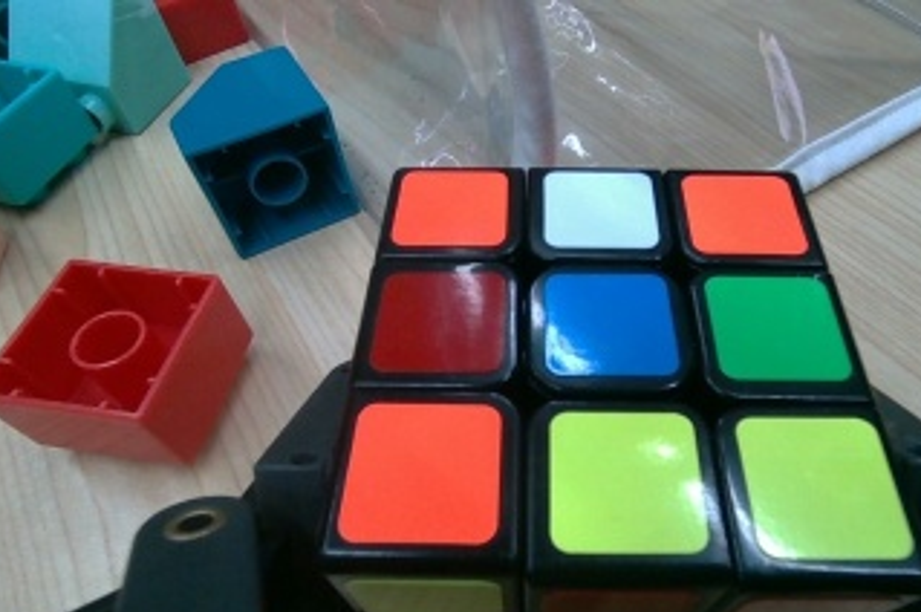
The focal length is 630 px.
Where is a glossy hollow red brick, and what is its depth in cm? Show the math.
Position in the image: (108, 379)
Edge pixels: (100, 451), (123, 265)
Size in pixels = sqrt((123 - 100)**2 + (451 - 265)**2) = 187 px
Real size ~ 3.5 cm
Distance from the camera = focal length * real size / size in pixels = 630 * 3.5 / 187 = 11.8 cm
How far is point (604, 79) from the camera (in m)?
0.195
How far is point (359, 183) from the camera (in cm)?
16.9
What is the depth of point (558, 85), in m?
0.194
